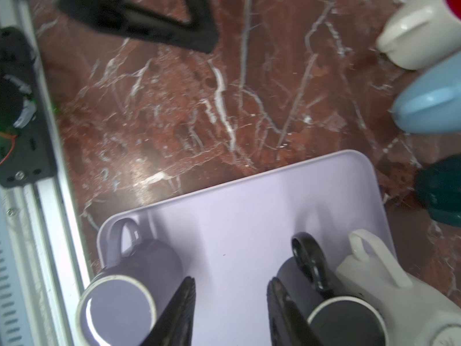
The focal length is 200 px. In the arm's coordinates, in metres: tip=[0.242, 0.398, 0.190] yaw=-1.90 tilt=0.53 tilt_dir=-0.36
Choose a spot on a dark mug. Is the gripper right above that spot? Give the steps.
Dark mug: pixel (344, 321)
Spot straight below the gripper: (225, 221)
Error right in the picture ≈ 0.108 m
Error up in the picture ≈ -0.068 m
Picture right, in the arm's axes = (cos(yaw), sin(yaw)) = (cos(-1.90), sin(-1.90)) = (-0.323, -0.946)
Picture up, in the arm's axes = (-sin(yaw), cos(yaw)) = (0.946, -0.323)
Move = error right * picture right + error up * picture up = 0.108 * (-0.323, -0.946) + (-0.068) * (0.946, -0.323) = (-0.099, -0.080) m
Target = tip + move = (0.242, 0.398) + (-0.099, -0.080) = (0.143, 0.318) m
Length of the move = sqrt((-0.099)^2 + (-0.080)^2) = 0.127 m
Lined up (within 0.02 m)? 0.127 >= 0.02, so no
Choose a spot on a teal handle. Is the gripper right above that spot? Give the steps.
Teal handle: pixel (444, 95)
Spot straight below the gripper: (225, 221)
Error right in the picture ≈ 0.213 m
Error up in the picture ≈ 0.127 m
Picture right, in the arm's axes = (cos(yaw), sin(yaw)) = (cos(-1.90), sin(-1.90)) = (-0.323, -0.946)
Picture up, in the arm's axes = (-sin(yaw), cos(yaw)) = (0.946, -0.323)
Move = error right * picture right + error up * picture up = 0.213 * (-0.323, -0.946) + 0.127 * (0.946, -0.323) = (0.051, -0.243) m
Target = tip + move = (0.242, 0.398) + (0.051, -0.243) = (0.293, 0.155) m
Length of the move = sqrt(0.051^2 + (-0.243)^2) = 0.248 m
Lined up (within 0.02 m)? 0.248 >= 0.02, so no
